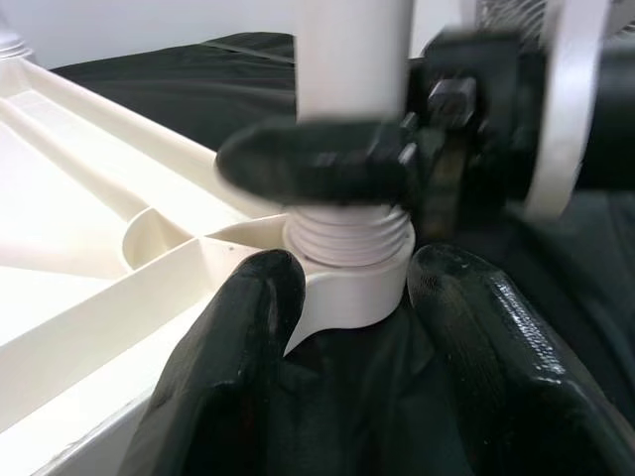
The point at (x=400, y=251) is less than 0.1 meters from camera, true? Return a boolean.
false
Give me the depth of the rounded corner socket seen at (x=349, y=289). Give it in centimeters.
about 13.5 centimeters
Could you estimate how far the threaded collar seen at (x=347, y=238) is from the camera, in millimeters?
about 123 millimeters
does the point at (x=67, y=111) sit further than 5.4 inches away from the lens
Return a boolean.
true
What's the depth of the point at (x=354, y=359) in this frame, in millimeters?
about 144 millimeters
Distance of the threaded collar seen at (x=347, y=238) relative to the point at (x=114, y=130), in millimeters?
about 207 millimeters
